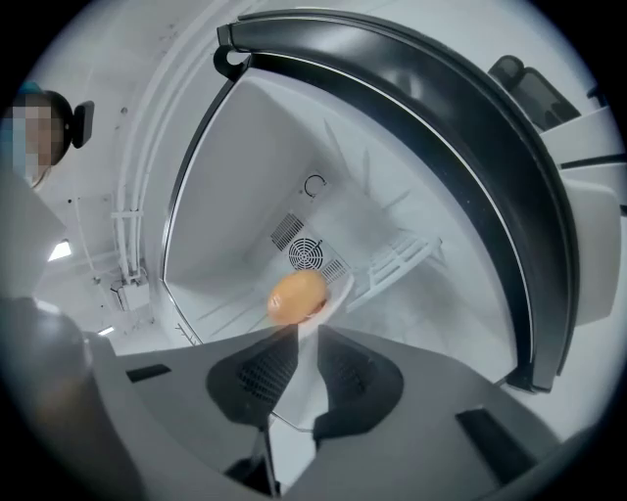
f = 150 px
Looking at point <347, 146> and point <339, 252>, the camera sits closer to point <347, 146>.
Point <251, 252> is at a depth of 0.390 m.
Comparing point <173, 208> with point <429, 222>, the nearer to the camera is point <429, 222>.
